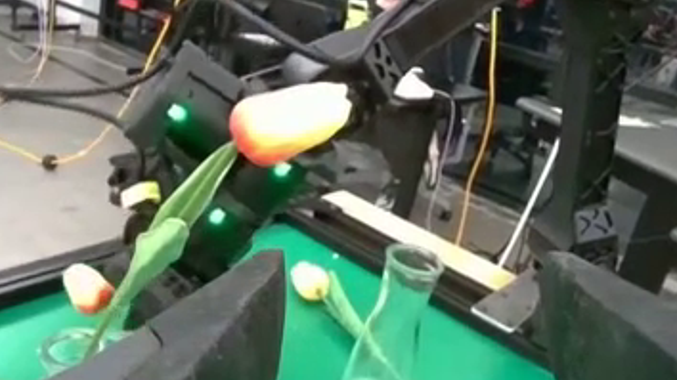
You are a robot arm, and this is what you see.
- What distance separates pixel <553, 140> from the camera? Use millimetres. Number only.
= 1173
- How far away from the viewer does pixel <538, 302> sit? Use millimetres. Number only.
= 712
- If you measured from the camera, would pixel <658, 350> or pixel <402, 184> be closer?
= pixel <658, 350>
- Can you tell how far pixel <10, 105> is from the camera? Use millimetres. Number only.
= 3241
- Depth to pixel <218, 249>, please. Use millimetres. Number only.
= 438
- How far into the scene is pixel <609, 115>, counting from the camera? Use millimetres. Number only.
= 514
